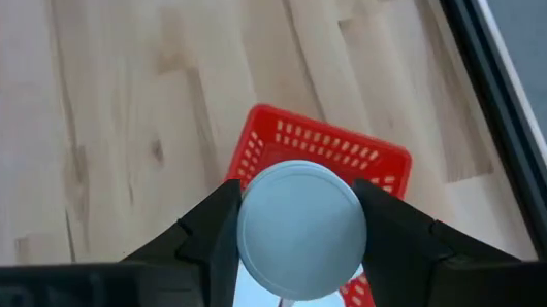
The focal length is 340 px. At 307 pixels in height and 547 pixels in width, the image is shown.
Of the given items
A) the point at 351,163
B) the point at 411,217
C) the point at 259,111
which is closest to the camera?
the point at 411,217

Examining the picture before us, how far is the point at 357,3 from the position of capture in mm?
303

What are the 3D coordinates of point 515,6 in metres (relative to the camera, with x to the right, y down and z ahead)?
(0.862, -0.523, 1.167)

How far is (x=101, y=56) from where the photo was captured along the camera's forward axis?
0.299 meters

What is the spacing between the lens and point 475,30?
28.3 centimetres

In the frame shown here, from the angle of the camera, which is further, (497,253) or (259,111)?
(259,111)

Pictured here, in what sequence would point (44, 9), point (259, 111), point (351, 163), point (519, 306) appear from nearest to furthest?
point (519, 306) < point (259, 111) < point (351, 163) < point (44, 9)

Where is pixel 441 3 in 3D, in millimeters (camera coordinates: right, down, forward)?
(154, -138, 301)

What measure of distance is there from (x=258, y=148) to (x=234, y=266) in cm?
16.9

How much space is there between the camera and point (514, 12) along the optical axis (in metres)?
1.163

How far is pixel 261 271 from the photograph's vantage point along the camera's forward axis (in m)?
0.089

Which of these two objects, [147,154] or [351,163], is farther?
[147,154]

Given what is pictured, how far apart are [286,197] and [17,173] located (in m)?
0.293

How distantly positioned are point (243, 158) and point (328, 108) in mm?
99

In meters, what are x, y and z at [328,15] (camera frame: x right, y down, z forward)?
(0.050, -0.126, 0.301)

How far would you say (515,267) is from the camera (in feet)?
0.151

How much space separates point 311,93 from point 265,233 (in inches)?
8.52

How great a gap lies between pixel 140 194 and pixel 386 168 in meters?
0.195

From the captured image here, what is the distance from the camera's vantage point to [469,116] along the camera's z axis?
284 mm

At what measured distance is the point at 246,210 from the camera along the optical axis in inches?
3.55

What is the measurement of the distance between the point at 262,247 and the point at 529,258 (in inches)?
10.86

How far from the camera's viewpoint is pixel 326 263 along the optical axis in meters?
0.089

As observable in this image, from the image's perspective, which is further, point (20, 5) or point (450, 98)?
point (20, 5)
